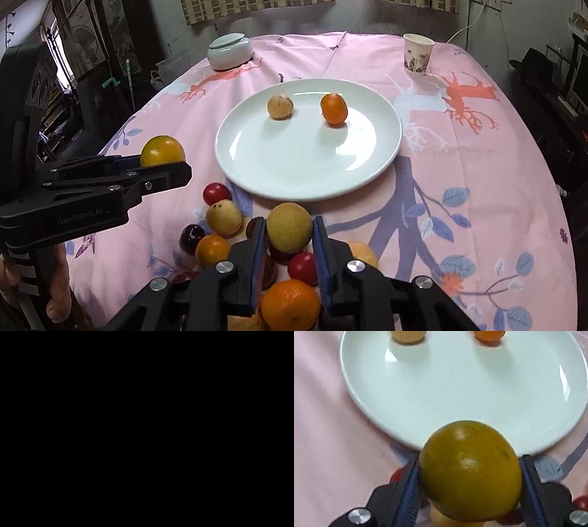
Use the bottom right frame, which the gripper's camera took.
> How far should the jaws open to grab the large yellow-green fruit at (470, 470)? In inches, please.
1.5
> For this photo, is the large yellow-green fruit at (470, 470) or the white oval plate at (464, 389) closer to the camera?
large yellow-green fruit
